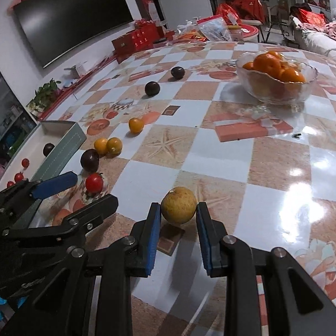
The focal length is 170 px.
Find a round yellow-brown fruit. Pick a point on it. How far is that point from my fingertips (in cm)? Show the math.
Where the fingertips would meet: at (178, 212), depth: about 12.9 cm
Round yellow-brown fruit: at (179, 208), depth: about 11.0 cm
Forward = object depth - fingertip depth = 11.0 - 12.9 = -1.9 cm
Right of the fingertips: about 0.0 cm
Down from the fingertips: about -0.8 cm
Straight-line distance = sqrt(forward^2 + right^2 + down^2) = sqrt((-1.9)^2 + 0.0^2 + (-0.8)^2) = 2.1 cm
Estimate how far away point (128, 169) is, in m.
0.19
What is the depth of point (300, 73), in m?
0.15
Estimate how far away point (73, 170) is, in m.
0.22
